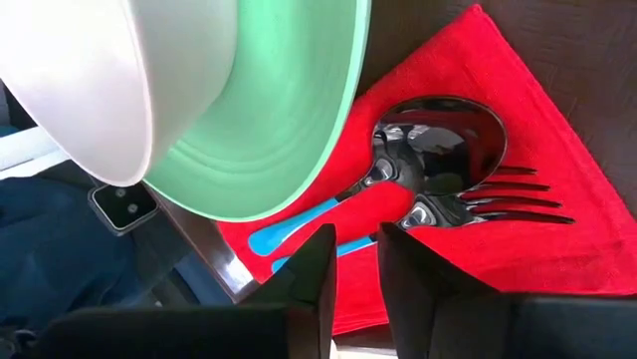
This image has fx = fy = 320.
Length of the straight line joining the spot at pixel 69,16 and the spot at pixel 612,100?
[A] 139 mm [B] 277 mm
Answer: [B]
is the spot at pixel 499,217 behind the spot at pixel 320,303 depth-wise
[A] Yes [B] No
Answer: [A]
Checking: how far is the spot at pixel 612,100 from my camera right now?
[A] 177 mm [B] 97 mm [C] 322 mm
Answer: [B]
